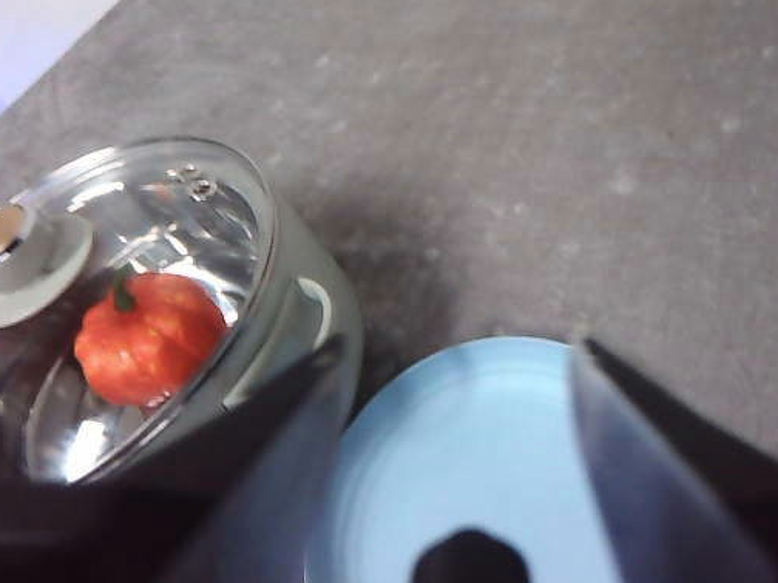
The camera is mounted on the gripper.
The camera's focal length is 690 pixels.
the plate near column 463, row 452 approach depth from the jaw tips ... 21 centimetres
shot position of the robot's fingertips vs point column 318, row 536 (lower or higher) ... higher
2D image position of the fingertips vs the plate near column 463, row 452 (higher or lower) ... higher
